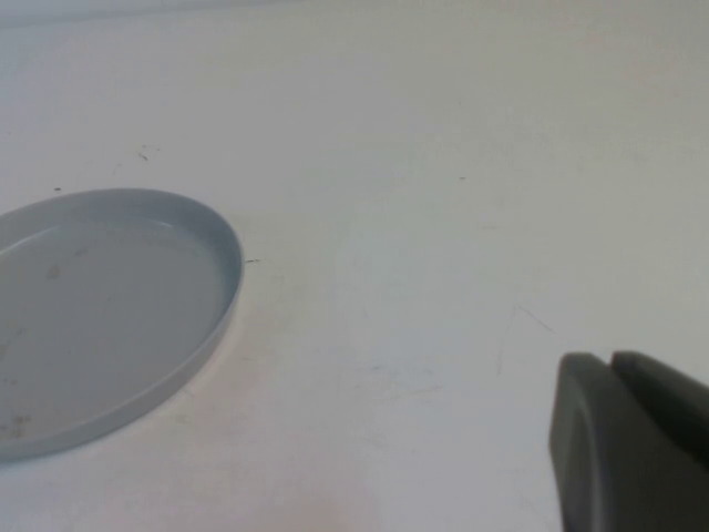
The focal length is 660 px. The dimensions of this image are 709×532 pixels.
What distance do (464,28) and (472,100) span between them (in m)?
0.14

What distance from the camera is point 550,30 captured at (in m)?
0.59

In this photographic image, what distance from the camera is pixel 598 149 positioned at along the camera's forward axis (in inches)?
17.00

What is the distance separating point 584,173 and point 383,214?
0.13m

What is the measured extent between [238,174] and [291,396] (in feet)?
0.62

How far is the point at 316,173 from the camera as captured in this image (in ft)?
1.40

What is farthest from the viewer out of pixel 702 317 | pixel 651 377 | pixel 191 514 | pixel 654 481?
pixel 702 317

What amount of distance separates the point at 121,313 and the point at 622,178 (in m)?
0.30

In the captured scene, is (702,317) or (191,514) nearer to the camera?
(191,514)

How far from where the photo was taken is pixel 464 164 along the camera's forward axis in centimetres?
42.5

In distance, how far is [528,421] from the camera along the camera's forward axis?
10.70 inches

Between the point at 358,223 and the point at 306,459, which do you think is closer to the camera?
the point at 306,459

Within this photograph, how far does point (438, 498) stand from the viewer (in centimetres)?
24.8

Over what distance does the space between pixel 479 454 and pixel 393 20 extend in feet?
1.57

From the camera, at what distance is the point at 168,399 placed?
28.8cm

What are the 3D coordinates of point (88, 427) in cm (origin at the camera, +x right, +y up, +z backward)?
(-10.2, -6.1, -26.6)

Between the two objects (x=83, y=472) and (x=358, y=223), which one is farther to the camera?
(x=358, y=223)

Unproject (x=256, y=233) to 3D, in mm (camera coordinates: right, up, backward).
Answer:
(-50, 23, -379)

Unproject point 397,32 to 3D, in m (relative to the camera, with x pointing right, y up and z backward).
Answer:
(0.047, 0.217, -0.603)

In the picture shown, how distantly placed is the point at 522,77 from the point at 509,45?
0.205ft

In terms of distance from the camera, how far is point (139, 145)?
0.46 metres

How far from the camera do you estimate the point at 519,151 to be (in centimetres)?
43.4

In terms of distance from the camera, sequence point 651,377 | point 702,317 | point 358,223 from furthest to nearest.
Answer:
point 358,223
point 702,317
point 651,377
